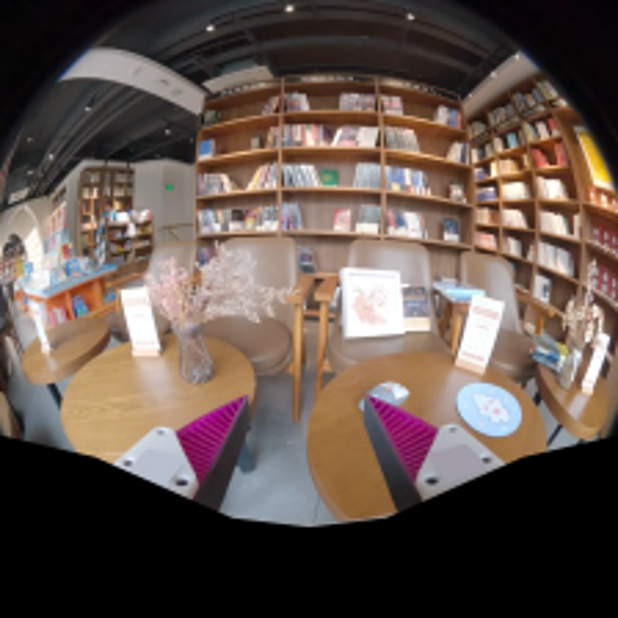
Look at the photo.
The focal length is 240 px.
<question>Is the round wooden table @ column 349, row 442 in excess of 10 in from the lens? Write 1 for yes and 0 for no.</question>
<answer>1</answer>
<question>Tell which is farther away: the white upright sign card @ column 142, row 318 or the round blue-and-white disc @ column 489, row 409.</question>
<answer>the white upright sign card</answer>
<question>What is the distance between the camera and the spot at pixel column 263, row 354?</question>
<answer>33.9 in</answer>
